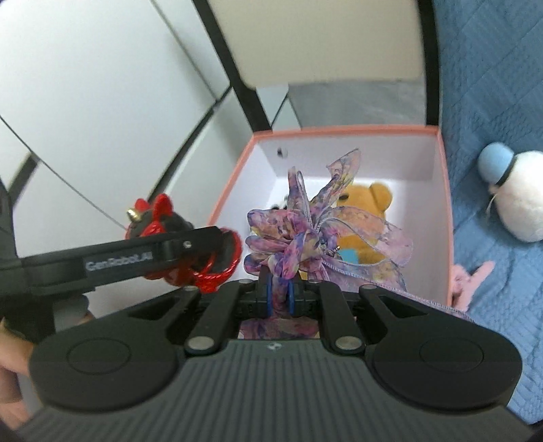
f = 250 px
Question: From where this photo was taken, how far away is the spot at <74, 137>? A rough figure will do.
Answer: 28 cm.

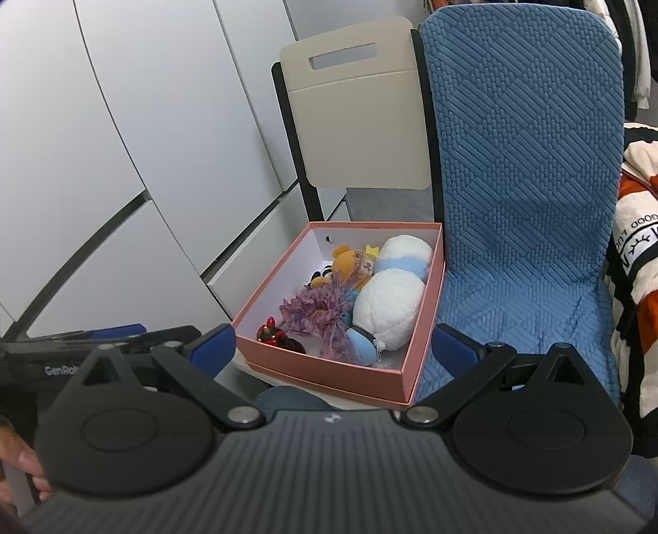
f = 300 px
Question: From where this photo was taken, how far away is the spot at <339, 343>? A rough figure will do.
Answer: 44 cm.

